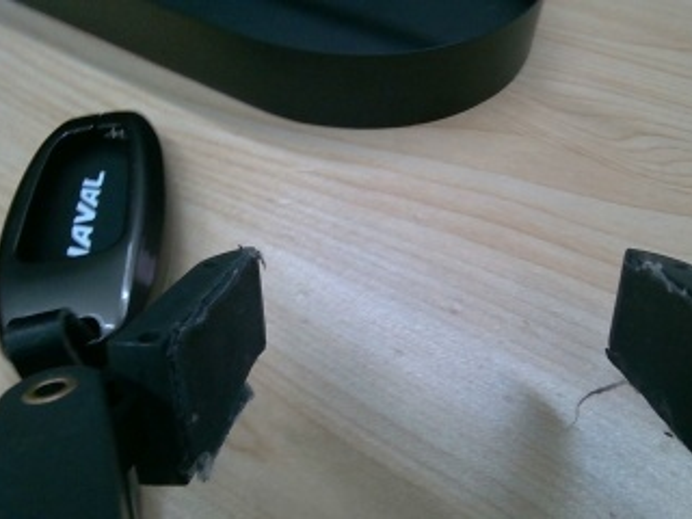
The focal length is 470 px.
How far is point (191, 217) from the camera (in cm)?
14.6
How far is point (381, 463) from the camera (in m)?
0.11
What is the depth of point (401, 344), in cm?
12.5
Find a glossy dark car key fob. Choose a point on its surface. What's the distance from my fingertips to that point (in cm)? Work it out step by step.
Where the fingertips would meet: at (436, 286), depth ≈ 11.2 cm
Glossy dark car key fob: at (81, 243), depth ≈ 12.6 cm
Ahead = object depth - fingertip depth = 12.6 - 11.2 = 1.4 cm
Right of the fingertips ≈ -9.5 cm
Down from the fingertips ≈ -1.1 cm
Distance = sqrt(ahead^2 + right^2 + down^2) = sqrt(1.4^2 + (-9.5)^2 + (-1.1)^2) = 9.7 cm
